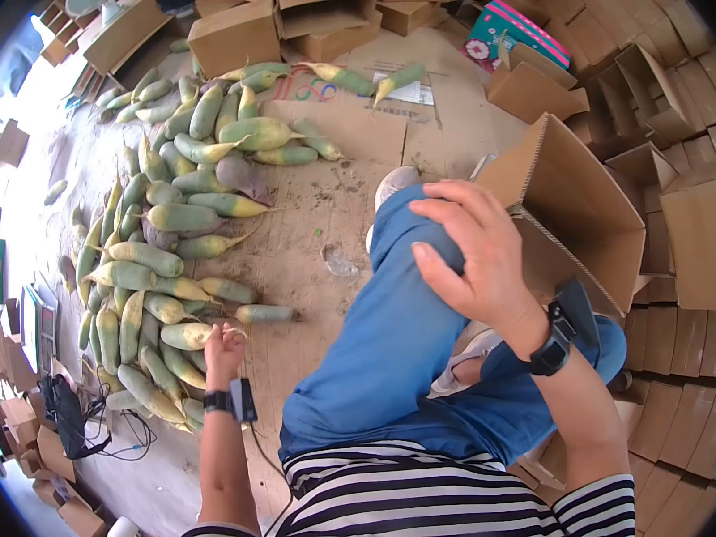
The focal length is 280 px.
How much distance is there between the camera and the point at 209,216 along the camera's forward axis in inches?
22.50

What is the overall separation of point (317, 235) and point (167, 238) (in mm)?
383

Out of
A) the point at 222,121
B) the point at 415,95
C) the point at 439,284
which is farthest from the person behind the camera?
the point at 415,95

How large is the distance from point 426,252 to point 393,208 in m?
0.107

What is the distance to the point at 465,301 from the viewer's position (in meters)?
0.206

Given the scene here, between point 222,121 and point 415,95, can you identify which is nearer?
point 222,121

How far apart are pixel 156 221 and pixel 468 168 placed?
2.736 feet

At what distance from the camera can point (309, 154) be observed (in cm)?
65.8

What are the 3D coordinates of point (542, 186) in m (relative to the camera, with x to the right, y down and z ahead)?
(0.395, -0.180, 0.477)

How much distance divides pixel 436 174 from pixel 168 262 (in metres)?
0.727

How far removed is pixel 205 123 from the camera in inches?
22.28

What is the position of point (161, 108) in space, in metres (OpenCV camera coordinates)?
(-0.659, -0.534, 0.627)

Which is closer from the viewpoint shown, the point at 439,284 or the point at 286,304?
the point at 439,284

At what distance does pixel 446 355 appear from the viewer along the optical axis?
27.7 cm

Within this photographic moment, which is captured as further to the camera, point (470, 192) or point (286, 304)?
point (286, 304)

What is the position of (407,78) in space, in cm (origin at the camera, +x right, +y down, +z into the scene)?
(14.9, -59.9, 70.5)

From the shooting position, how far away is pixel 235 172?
0.563 meters

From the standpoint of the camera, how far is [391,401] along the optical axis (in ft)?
0.934

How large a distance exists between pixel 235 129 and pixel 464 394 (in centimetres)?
74.8

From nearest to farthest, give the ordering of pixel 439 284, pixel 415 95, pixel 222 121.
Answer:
pixel 439 284, pixel 222 121, pixel 415 95

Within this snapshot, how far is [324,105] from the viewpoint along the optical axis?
0.665 m

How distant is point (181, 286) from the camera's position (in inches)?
22.17

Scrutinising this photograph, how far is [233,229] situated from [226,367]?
1.286 feet
